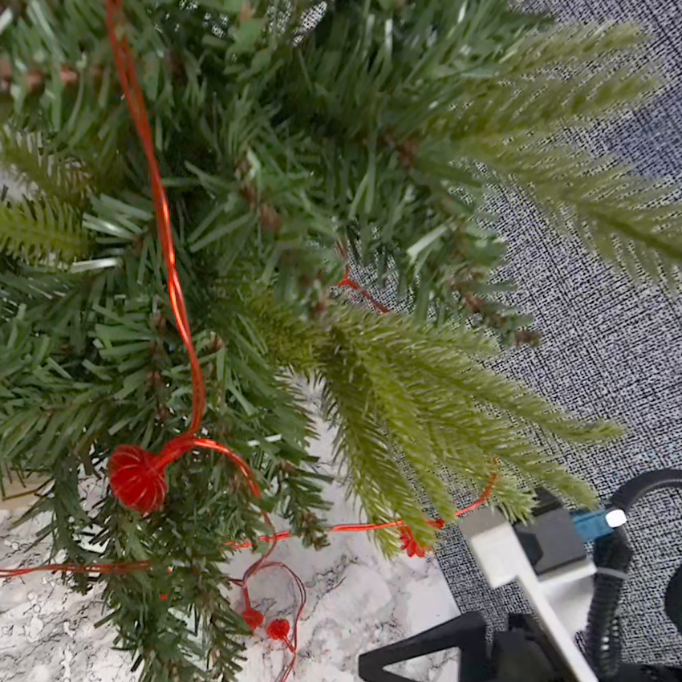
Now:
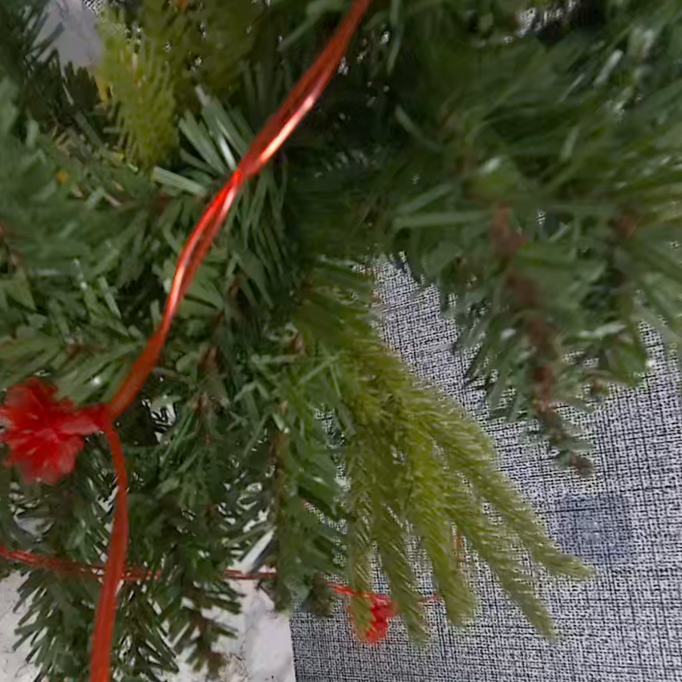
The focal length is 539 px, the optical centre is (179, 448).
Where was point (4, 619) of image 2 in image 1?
hidden
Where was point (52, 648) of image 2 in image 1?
[129, 631]
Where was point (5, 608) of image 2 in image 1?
hidden
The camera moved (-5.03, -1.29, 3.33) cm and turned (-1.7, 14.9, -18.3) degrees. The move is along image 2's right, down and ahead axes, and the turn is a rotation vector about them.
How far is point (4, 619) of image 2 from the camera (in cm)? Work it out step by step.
Same point in image 1: hidden, so can't triangulate
Depth by eye ≈ 32.5 cm
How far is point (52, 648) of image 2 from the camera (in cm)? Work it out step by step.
Same point in image 1: (129, 631)
Lens distortion: small, but non-square pixels can throw off triangulation
Depth by eye ≈ 15.5 cm
